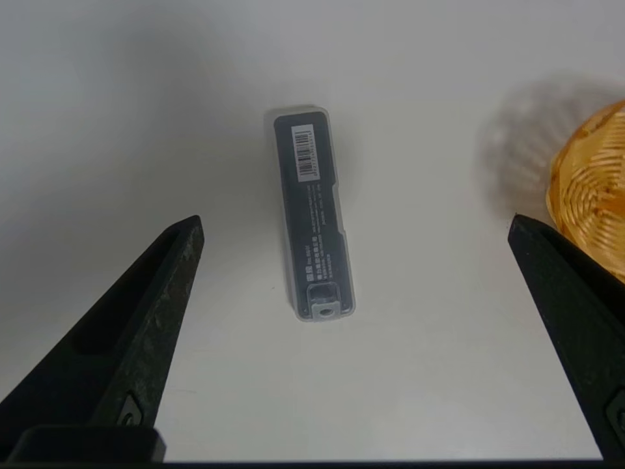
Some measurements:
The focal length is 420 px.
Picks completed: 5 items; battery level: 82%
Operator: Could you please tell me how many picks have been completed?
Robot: 5 items
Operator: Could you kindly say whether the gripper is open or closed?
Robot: It is open.
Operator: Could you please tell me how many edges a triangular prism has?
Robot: Nine edges
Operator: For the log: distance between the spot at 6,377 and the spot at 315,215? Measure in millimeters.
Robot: ~217 mm
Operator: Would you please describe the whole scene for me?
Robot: A slim, dark grey packaged item with a barcode label lies on a plain pale surface. Part of a yellow-orange woven basket shows at the right edge. Two dark gripper fingers reach in from the left and right sides.
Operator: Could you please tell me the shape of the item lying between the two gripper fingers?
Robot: It is a long, narrow rectangle with rounded corners.
